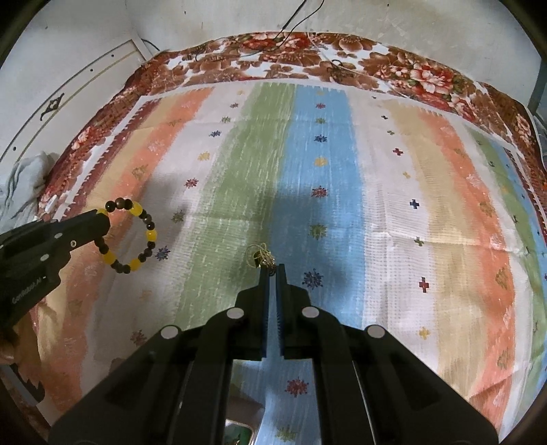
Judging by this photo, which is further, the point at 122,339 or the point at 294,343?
the point at 122,339

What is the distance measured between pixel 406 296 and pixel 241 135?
0.357 metres

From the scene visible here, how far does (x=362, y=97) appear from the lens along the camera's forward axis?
0.418m

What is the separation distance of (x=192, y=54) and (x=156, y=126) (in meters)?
0.517

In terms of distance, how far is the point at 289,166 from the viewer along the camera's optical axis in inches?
12.07

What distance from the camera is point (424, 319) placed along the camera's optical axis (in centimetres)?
17.7

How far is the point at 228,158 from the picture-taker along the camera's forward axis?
1.067ft

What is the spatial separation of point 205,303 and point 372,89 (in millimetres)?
619

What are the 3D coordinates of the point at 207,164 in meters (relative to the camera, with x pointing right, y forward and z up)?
(-0.109, 0.324, 0.094)

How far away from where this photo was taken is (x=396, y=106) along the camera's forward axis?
1.312 ft

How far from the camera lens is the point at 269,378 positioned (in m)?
0.168

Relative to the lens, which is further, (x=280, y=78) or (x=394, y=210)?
(x=280, y=78)

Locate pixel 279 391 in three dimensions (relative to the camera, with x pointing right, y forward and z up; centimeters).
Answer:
(0.6, 15.9, -16.9)

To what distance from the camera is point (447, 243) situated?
0.220 meters

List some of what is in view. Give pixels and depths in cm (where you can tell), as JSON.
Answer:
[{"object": "floral blanket", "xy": [420, 74], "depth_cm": 45.1}, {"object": "striped woven cloth", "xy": [393, 205], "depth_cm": 25.6}, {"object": "small gold earring", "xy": [262, 257], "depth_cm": 12.8}, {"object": "bead bracelet", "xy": [131, 236]}]

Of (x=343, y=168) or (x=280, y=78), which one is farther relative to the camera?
(x=280, y=78)

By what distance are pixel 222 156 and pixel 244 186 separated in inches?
3.19

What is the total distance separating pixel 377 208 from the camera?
0.840 feet
